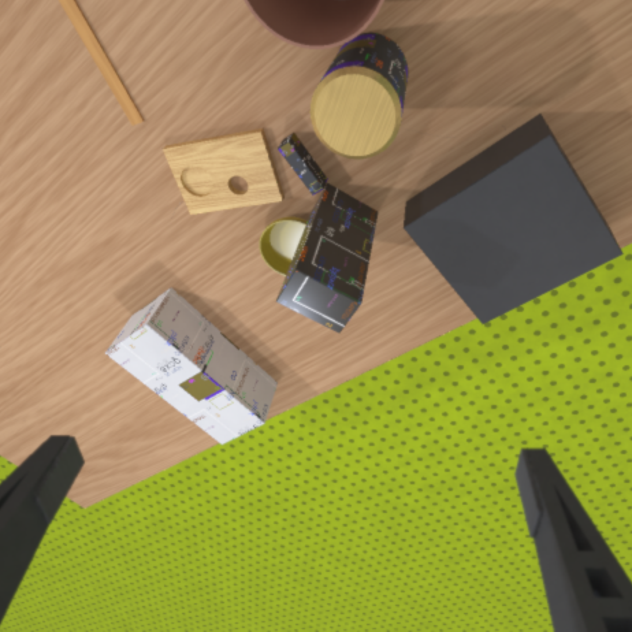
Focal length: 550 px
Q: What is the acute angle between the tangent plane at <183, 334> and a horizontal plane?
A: 90 degrees
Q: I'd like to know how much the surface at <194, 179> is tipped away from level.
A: 0 degrees
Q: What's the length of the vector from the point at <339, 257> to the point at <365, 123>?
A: 12.1 centimetres
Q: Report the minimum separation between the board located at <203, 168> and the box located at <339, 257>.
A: 3.1 centimetres
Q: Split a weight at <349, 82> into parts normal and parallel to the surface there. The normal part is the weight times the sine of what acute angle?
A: 90 degrees
